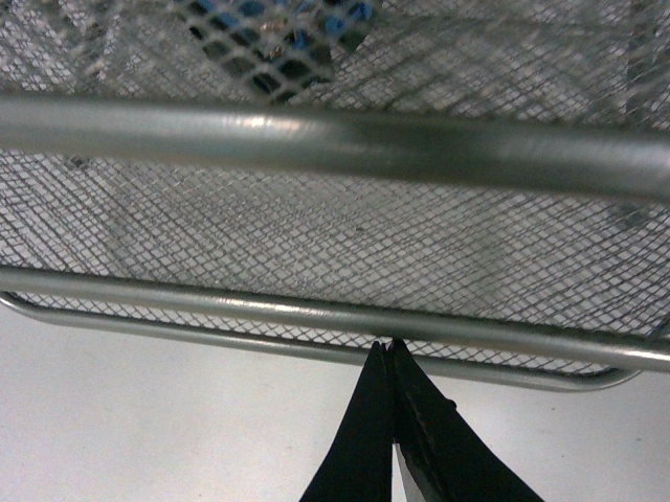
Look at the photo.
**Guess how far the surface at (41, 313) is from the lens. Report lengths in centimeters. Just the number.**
15.5

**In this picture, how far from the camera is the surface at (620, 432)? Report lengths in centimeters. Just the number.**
16.8

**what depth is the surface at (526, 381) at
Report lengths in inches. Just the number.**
4.8

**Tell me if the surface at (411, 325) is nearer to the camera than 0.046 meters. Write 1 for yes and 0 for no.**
0

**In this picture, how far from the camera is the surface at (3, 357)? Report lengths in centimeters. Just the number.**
20.4

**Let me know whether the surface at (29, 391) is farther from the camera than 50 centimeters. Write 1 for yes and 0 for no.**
0

